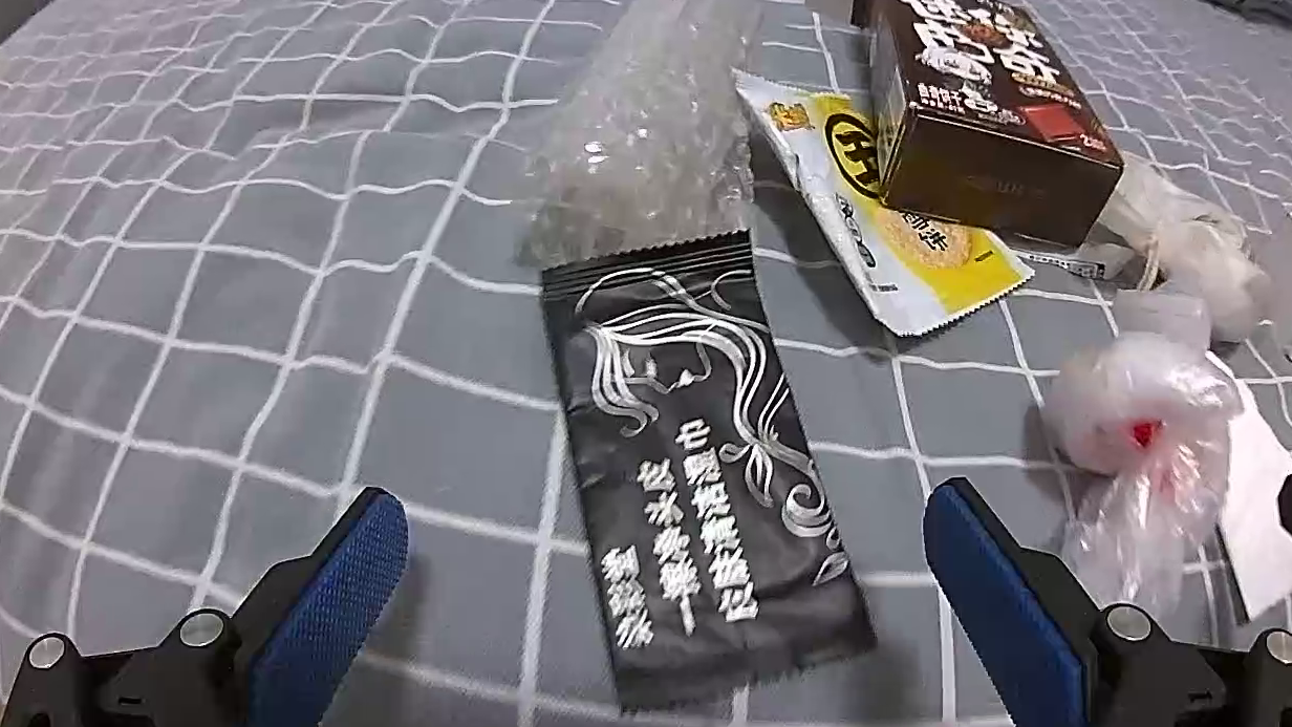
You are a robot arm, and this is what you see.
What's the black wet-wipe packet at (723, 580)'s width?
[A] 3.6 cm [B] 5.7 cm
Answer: [B]
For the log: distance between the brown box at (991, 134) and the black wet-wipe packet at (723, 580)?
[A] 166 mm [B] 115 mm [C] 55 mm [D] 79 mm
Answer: [A]
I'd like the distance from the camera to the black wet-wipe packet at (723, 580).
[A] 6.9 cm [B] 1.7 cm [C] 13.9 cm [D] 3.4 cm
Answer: [C]
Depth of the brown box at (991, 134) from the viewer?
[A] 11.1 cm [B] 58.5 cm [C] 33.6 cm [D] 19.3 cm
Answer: [D]
